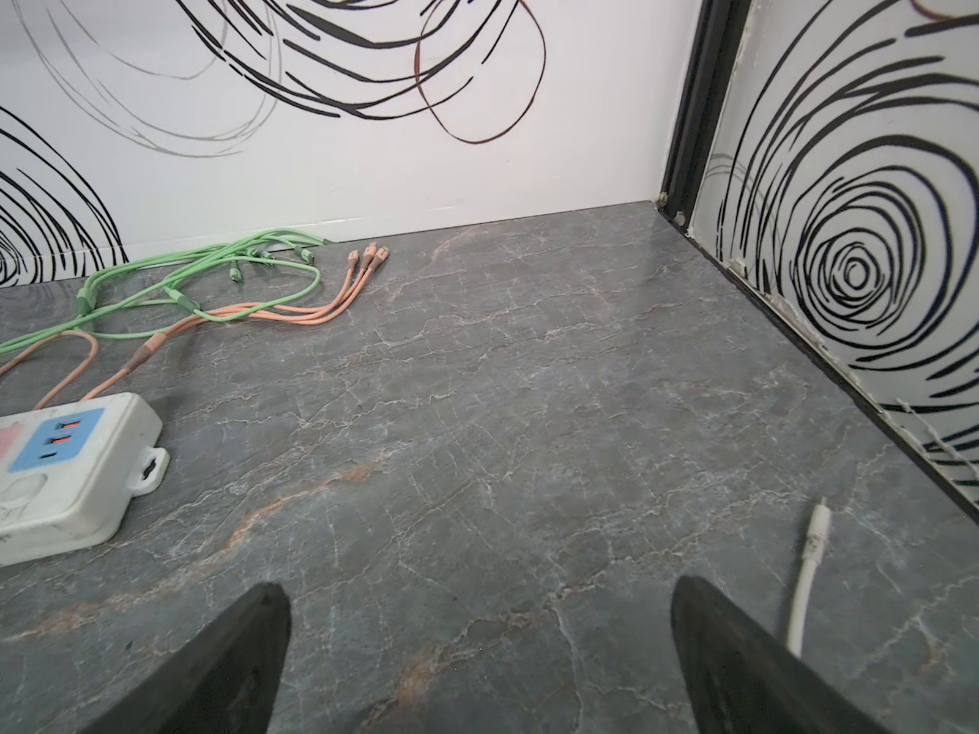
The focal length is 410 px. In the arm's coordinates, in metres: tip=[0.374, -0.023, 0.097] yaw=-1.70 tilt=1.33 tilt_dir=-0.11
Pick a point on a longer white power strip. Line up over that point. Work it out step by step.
Longer white power strip: at (24, 485)
Going straight down, the gripper lands at: (500, 707)
Gap right in the picture ~ -0.230 m
Gap up in the picture ~ 0.077 m
Picture right, in the arm's axes = (cos(yaw), sin(yaw)) = (cos(-1.70), sin(-1.70)) = (-0.129, -0.992)
Picture up, in the arm's axes = (-sin(yaw), cos(yaw)) = (0.992, -0.129)
Move = gap right * picture right + gap up * picture up = -0.230 * (-0.129, -0.992) + 0.077 * (0.992, -0.129) = (0.106, 0.218) m
Target = tip + move = (0.374, -0.023) + (0.106, 0.218) = (0.480, 0.195) m
Length of the move = sqrt(0.106**2 + 0.218**2) = 0.242 m
Lined up already (within 0.02 m)? 0.242 >= 0.02, so no
